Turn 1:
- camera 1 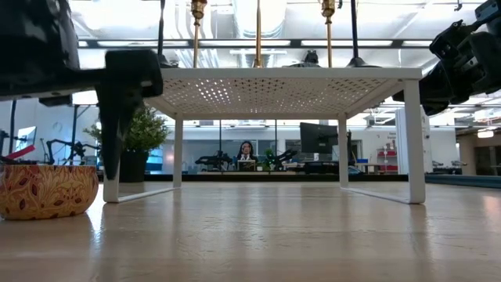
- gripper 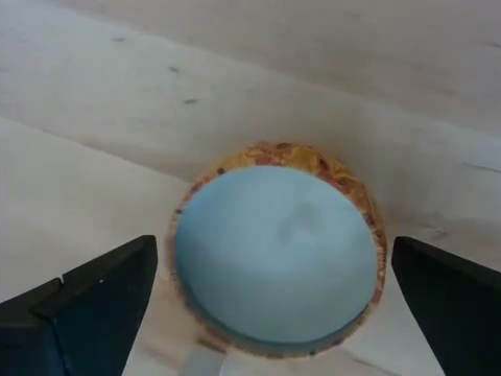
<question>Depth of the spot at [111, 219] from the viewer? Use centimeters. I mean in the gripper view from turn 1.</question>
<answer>14.2cm</answer>
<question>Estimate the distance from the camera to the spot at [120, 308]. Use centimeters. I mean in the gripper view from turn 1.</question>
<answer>8.2cm</answer>
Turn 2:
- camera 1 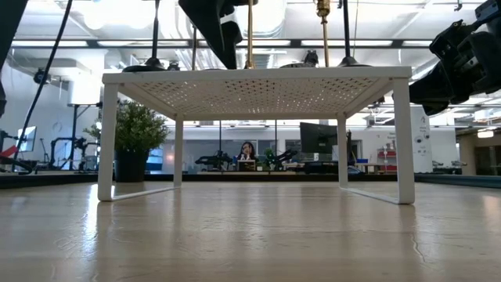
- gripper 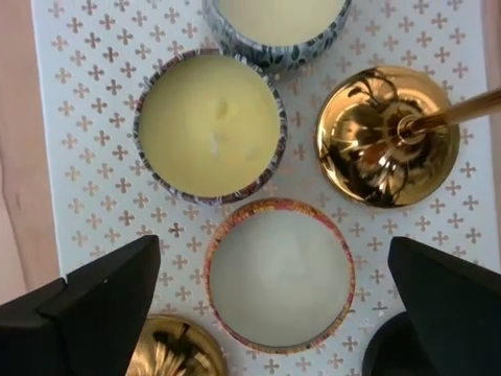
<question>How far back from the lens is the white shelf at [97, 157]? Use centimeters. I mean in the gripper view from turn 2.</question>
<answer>16.5cm</answer>
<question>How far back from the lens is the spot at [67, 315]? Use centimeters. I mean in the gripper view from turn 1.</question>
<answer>6.2cm</answer>
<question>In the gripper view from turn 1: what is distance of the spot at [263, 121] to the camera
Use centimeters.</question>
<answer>12.1cm</answer>
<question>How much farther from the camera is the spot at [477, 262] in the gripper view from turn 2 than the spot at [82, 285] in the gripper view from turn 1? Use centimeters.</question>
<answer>9.5cm</answer>
